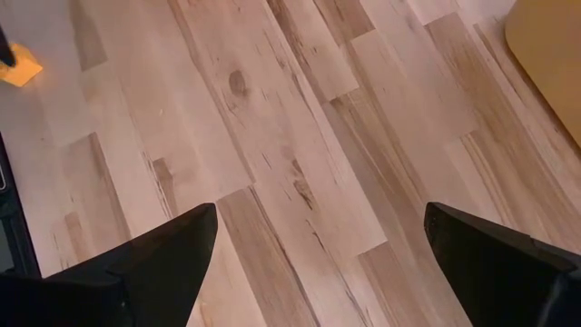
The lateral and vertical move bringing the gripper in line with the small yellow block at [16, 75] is thirty-one centimetres left and three centimetres up.
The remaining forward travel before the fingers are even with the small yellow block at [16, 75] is twenty-two centimetres.
